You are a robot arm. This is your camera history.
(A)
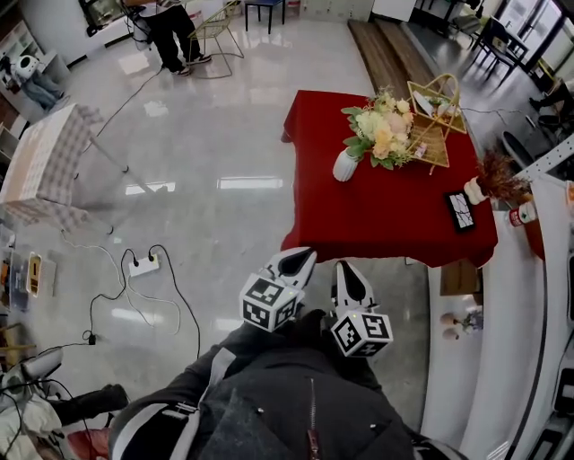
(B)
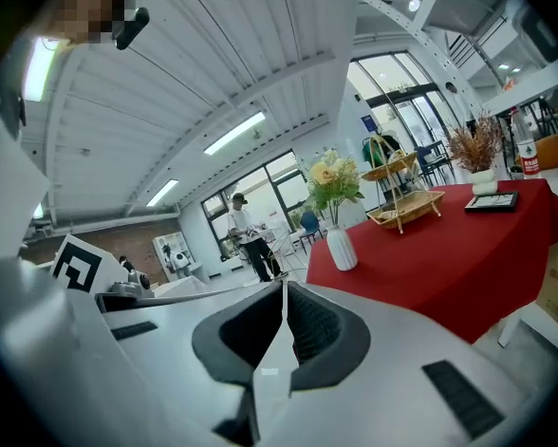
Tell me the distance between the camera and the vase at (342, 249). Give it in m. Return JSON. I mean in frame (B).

{"value_m": 0.35}

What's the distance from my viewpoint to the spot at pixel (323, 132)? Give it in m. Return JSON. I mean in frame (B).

{"value_m": 3.14}

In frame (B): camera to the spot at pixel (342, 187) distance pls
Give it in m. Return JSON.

{"value_m": 0.30}

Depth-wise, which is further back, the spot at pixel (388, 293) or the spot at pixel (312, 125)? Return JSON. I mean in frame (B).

{"value": "spot at pixel (312, 125)"}

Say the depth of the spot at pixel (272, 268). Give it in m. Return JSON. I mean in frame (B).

{"value_m": 2.37}

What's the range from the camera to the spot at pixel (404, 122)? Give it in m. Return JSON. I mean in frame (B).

{"value_m": 2.64}

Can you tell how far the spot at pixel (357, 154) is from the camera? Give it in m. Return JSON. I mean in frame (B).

{"value_m": 2.93}

